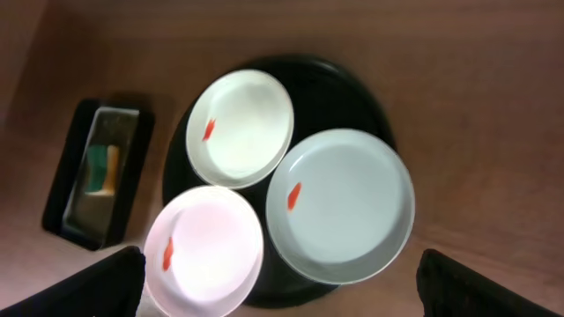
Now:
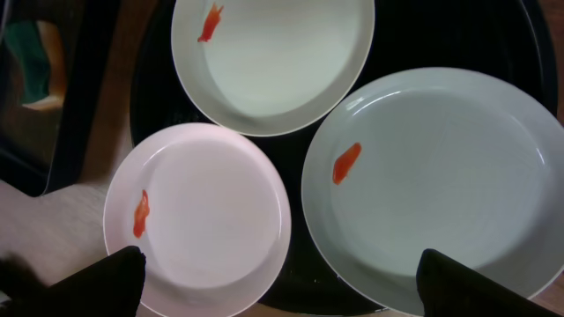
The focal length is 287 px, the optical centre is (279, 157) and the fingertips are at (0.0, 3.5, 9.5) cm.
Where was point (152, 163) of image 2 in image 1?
[175, 218]
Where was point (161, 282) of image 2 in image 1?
[182, 300]
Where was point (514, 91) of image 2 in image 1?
[373, 138]
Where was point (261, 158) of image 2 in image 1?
[242, 203]
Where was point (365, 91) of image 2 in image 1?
[296, 149]
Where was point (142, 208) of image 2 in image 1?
[168, 250]
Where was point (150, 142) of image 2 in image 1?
[173, 203]
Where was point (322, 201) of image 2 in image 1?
[282, 224]
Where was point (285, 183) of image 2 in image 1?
[258, 216]
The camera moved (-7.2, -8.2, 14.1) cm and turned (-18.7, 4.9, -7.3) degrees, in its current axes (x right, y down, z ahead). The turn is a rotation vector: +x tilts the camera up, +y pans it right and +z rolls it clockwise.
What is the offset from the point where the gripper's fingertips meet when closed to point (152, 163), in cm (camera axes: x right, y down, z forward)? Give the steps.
Same point in image 1: (175, 218)
Lens distortion: small
Corrected for the turn = (175, 218) rotated by (18.7, -4.9, 7.3) degrees = (146, 108)
Parallax in y = 108 − 163 = -55 px
Pixels from centre = 108 − 157 = -49 px
Depth = (focal length × move down − pixels from centre × move ahead) / parallax = (287 × (-8.2) − (-49) × 14.1) / (-55) = (-2353.4 − (-690.9)) / (-55) = -1662.5 / (-55) = 30.2 cm
Right of the camera = (x − centre x) × depth / focal length = (152 − 279) × 30.2 / 287 = -13.4 cm
Down from the camera = (y − centre y) × depth / focal length = (163 − 157) × 30.2 / 287 = 0.6 cm
Offset = (right, down, depth) − fingertips = (-13.4, 0.6, 30.2) − (0.0, 3.5, 9.5) = (-13.4, -2.9, 20.7) cm
Between the fingers? no
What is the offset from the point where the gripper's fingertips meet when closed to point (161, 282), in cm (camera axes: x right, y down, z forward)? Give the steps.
Same point in image 1: (182, 300)
Lens distortion: small
Corrected for the turn = (182, 300) rotated by (18.7, -4.9, 7.3) degrees = (153, 186)
Parallax in y = 186 − 282 = -96 px
Pixels from centre = 186 − 157 = 29 px
Depth = (focal length × move down − pixels from centre × move ahead) / parallax = (287 × (-8.2) − 29 × 14.1) / (-96) = (-2353.4 − 408.9) / (-96) = -2762.3 / (-96) = 28.8 cm
Right of the camera ≈ -11.9 cm
Down from the camera ≈ 12.7 cm
Offset = (right, down, depth) − fingertips = (-11.9, 12.7, 28.8) − (0.0, 3.5, 9.5) = (-11.9, 9.2, 19.3) cm
Between the fingers? no
